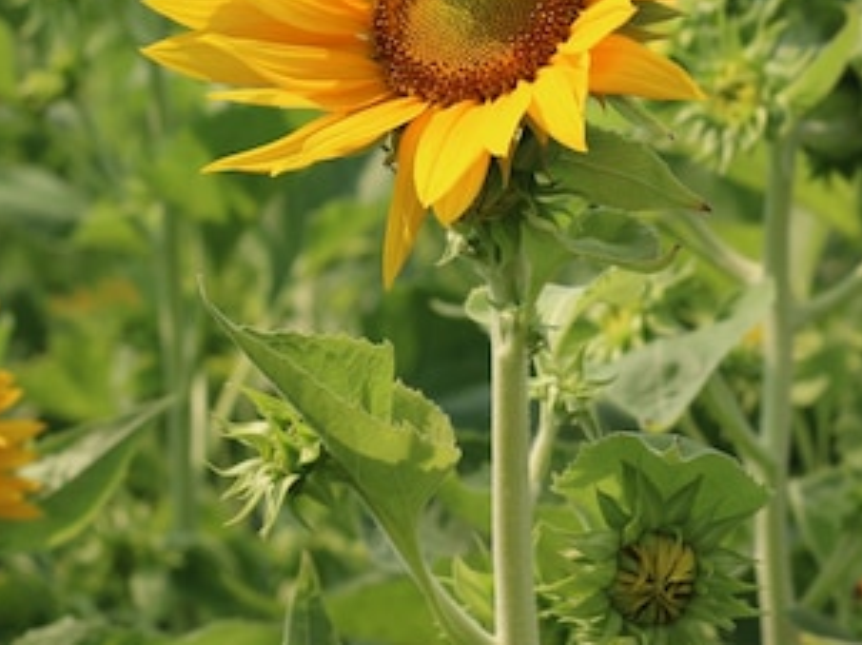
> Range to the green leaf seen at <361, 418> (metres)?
0.832 m
